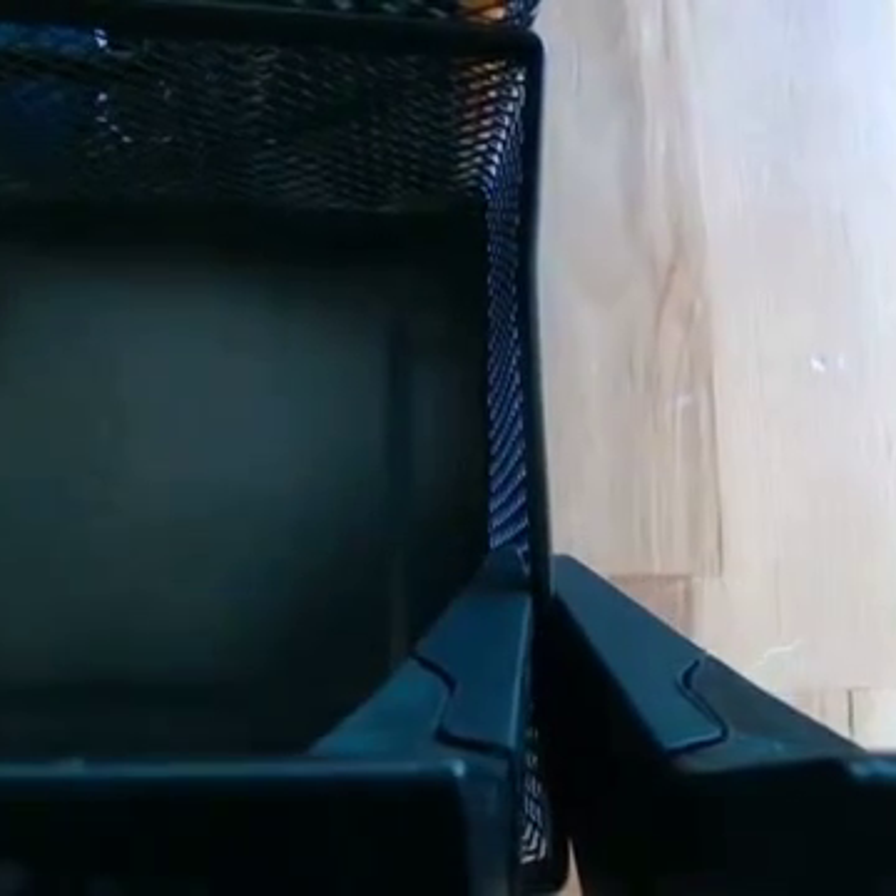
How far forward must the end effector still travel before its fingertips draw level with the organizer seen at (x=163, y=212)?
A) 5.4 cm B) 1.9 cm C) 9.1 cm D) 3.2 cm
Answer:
A) 5.4 cm
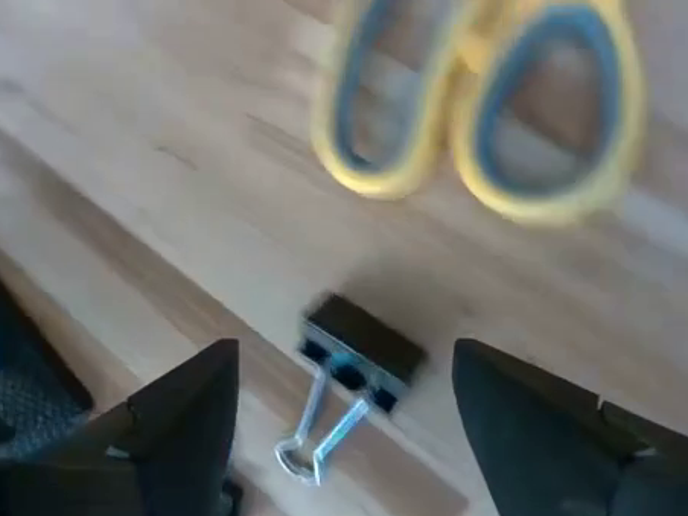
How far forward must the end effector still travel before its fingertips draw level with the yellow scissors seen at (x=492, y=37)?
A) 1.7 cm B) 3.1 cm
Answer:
B) 3.1 cm
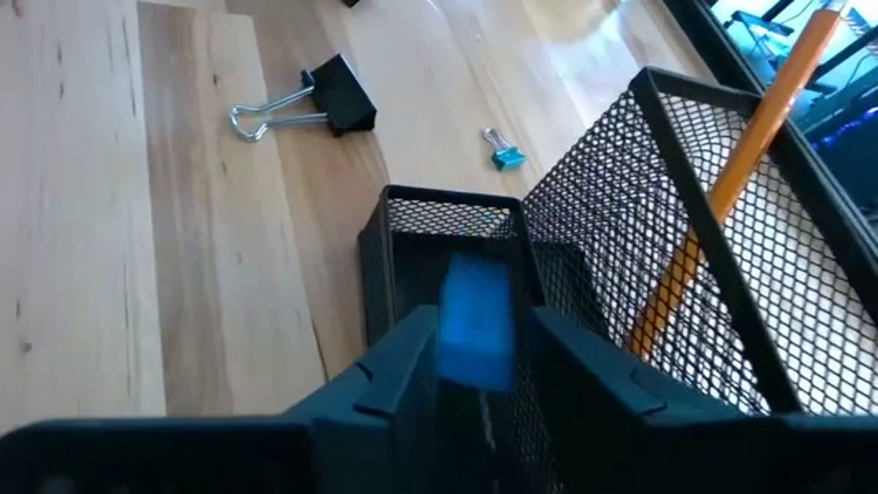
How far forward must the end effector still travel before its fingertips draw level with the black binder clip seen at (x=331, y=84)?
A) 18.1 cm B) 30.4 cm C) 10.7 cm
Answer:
C) 10.7 cm
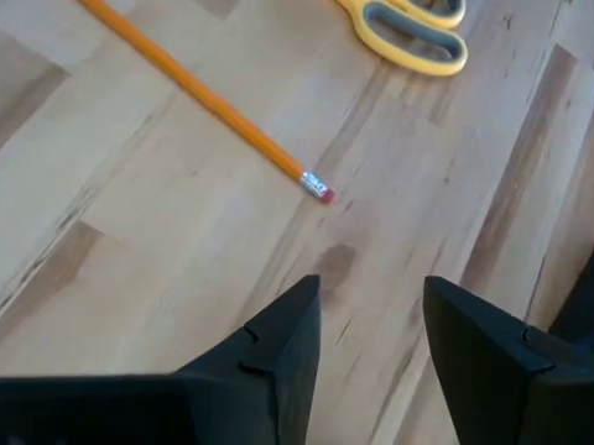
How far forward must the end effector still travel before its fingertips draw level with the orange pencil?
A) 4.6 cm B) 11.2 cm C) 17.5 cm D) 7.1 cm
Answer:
B) 11.2 cm
